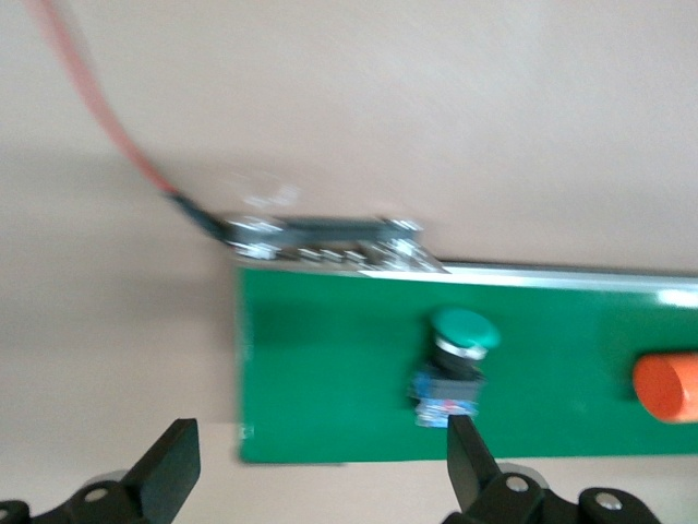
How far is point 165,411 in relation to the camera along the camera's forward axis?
0.362 m

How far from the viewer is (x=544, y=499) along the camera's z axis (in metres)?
0.099

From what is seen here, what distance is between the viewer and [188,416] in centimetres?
36.6

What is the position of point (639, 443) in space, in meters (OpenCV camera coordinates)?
(0.235, 0.145, 0.342)

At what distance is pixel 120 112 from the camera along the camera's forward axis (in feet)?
0.924

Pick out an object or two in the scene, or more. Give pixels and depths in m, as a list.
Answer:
- green-capped button (453, 366): 0.285 m

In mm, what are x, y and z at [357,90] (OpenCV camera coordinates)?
(3, -124, 295)

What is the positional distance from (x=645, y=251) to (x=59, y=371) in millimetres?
502

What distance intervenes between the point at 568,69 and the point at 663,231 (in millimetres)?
168

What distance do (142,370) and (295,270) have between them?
0.181 m

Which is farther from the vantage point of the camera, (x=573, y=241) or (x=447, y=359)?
(x=573, y=241)

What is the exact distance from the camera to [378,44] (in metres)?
0.287

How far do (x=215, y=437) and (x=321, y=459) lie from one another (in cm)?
12.1

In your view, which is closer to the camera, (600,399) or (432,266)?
(432,266)

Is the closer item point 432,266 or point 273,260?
point 273,260

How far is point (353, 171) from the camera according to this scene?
0.314 meters

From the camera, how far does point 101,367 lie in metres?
0.341

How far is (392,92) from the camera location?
0.978 feet
